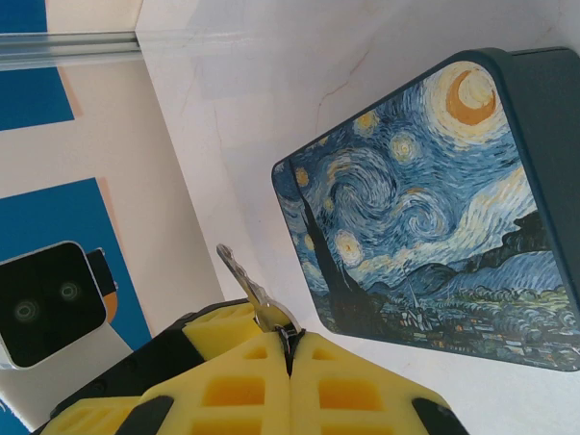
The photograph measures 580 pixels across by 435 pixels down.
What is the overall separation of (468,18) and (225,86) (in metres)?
0.302

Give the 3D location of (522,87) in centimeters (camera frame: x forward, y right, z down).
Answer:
(13.6, 8.4, -4.7)

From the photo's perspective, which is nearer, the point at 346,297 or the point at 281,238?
the point at 346,297

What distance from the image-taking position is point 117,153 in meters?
0.688

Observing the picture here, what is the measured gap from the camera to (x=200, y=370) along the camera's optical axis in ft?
0.236

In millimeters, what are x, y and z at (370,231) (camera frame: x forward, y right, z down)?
(208, 44, 8)

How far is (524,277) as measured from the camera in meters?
0.146

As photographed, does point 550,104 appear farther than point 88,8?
No

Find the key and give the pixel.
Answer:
(253, 294)

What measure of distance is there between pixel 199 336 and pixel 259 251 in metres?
0.337

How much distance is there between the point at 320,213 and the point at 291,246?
19.5cm

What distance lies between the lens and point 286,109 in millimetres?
364

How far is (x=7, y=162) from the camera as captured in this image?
60.0cm

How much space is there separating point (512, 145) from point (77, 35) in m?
0.748

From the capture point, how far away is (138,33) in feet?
2.098

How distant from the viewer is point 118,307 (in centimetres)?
65.6

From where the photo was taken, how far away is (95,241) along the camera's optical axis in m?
0.651

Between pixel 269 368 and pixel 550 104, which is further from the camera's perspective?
pixel 550 104
